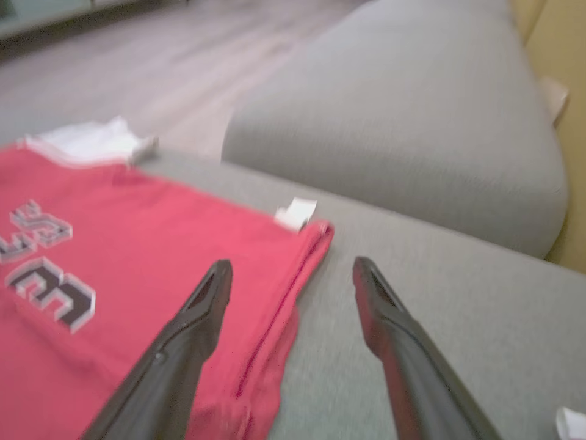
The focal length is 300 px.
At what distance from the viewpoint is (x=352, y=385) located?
17.3 centimetres

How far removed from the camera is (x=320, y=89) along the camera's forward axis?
1.769ft

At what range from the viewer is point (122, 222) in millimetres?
262

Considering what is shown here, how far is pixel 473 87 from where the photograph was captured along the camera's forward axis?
580 millimetres

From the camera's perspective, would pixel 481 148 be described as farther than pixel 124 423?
Yes

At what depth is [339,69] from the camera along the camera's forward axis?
0.597 m

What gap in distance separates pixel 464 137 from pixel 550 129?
20.4cm

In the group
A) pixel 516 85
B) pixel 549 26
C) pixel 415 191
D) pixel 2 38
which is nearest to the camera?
pixel 415 191

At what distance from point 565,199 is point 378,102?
1.011 feet

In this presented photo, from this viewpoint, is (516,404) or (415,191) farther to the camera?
(415,191)

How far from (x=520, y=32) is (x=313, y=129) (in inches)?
46.71

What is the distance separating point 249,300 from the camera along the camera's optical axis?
0.687 feet

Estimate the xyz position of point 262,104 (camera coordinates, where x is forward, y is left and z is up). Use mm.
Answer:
(528, 53, 195)

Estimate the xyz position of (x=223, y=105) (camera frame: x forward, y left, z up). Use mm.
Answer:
(1290, 292, 476)

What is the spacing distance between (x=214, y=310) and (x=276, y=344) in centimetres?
10.6

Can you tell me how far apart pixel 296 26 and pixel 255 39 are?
16.37 inches

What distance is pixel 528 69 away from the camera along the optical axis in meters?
0.730

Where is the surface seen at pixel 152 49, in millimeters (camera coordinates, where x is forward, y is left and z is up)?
(1752, 797, 965)

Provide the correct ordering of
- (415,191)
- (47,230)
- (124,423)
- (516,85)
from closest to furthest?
(124,423)
(47,230)
(415,191)
(516,85)

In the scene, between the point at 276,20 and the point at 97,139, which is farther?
the point at 276,20

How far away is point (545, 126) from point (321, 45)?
1.564 feet

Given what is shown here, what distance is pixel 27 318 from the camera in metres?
0.189

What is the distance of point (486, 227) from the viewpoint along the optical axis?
0.431 m
